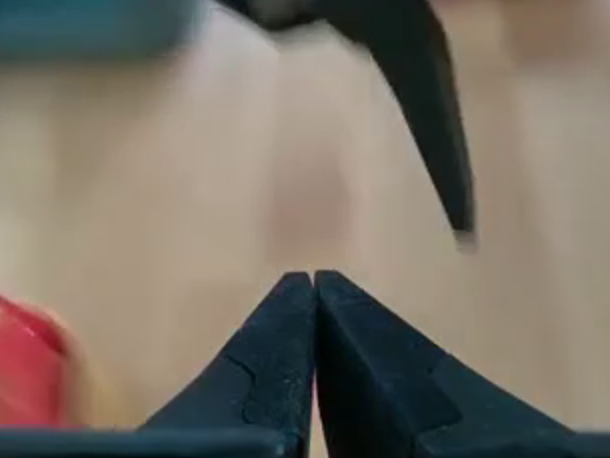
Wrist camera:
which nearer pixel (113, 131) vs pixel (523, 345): Pixel (523, 345).
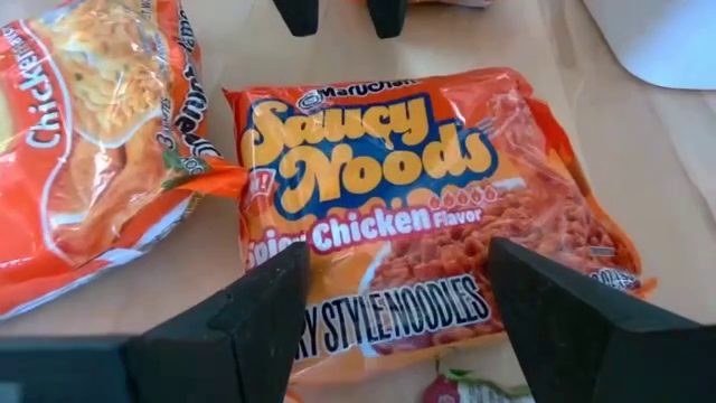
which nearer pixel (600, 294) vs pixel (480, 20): Pixel (600, 294).
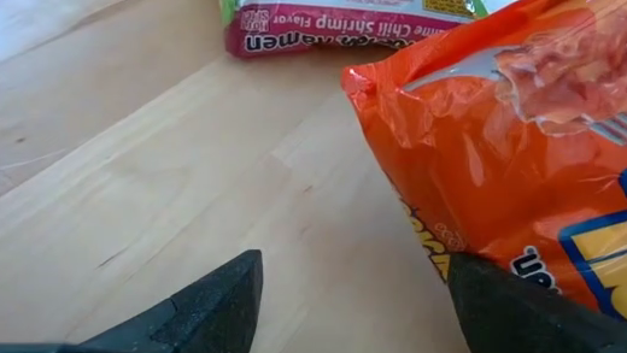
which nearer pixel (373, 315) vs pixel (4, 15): Pixel (373, 315).
